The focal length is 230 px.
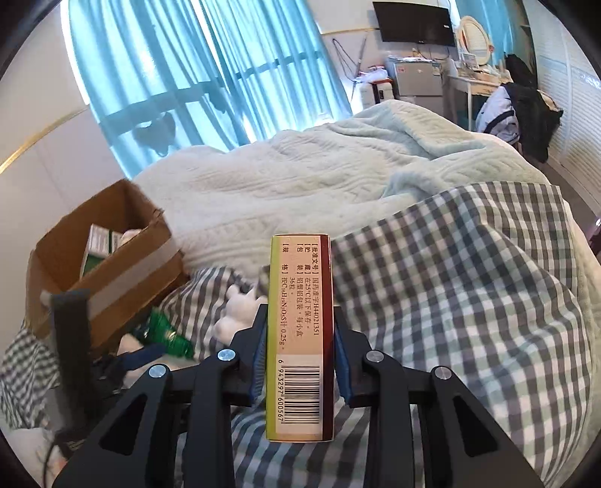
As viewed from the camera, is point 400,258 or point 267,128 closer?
point 400,258

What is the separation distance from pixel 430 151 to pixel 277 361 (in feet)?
1.349

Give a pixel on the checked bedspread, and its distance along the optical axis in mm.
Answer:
[470, 300], 147 mm

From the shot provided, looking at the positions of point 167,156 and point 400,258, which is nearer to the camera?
point 400,258

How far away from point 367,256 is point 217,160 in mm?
564

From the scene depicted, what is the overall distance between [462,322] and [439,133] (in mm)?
394

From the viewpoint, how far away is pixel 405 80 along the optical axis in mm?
1259

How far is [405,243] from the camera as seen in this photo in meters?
0.209

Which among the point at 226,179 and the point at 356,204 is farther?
the point at 226,179

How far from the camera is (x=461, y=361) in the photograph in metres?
0.118

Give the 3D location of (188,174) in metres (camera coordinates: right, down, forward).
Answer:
(-0.325, -0.225, 0.592)

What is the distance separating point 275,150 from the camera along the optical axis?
0.591 m

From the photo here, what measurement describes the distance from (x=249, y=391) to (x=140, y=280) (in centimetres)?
29.0

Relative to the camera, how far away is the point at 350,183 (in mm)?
381

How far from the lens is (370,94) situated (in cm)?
138.1

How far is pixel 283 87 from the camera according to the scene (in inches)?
71.18

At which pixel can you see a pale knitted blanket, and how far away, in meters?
(301, 179), 0.443 meters

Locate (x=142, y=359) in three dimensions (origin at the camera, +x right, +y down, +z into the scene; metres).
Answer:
(-0.164, 0.112, 0.180)

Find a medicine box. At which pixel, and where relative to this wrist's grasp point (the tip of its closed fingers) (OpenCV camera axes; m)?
(299, 338), offset (-0.001, 0.002, -0.032)

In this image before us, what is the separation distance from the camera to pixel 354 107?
5.731ft
